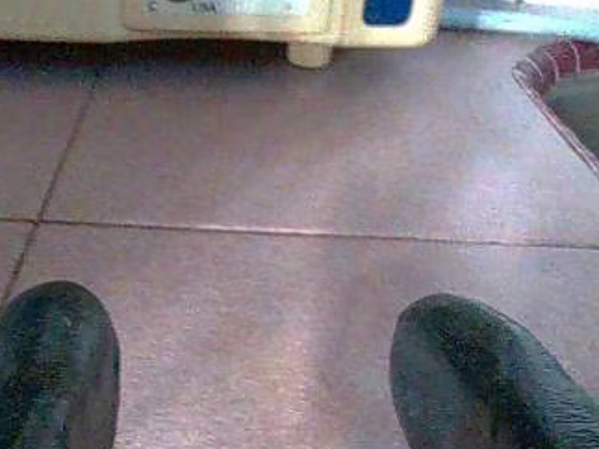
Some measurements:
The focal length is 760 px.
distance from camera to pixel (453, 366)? Roughly 0.091 m.
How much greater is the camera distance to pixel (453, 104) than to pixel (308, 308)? Roughly 0.128 m.
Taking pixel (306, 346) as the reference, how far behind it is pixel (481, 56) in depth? Roughly 0.196 m.
